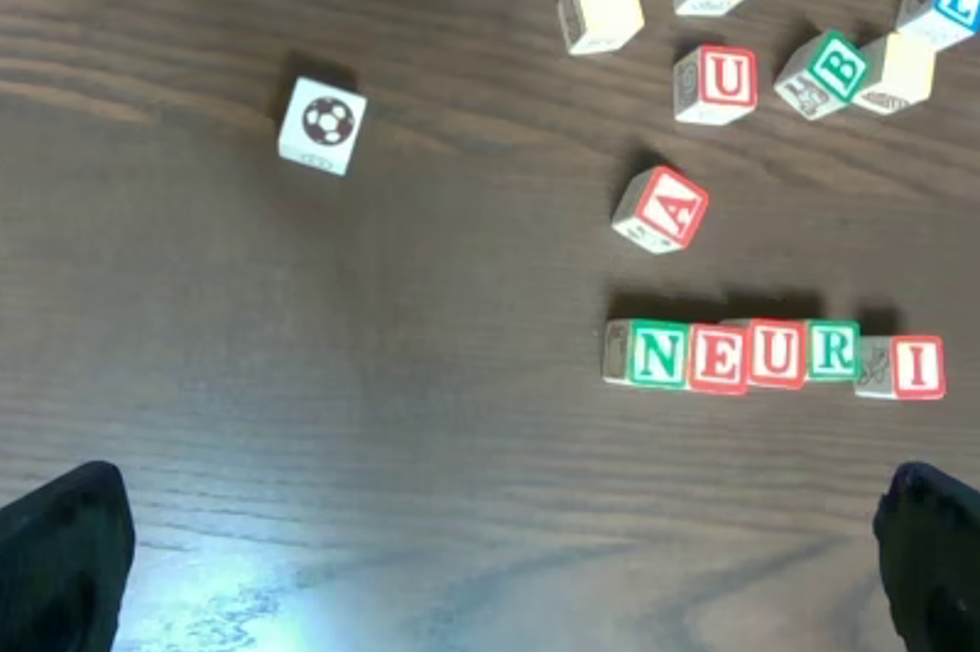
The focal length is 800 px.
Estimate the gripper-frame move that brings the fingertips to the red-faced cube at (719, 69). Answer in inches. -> right 4.2 in, then down 1.1 in, then forward 12.3 in
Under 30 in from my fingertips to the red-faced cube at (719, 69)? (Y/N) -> Y
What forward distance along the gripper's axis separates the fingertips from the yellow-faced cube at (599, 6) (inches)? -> 12.3 in
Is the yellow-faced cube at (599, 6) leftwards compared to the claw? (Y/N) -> N
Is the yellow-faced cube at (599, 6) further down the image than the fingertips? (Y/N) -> N
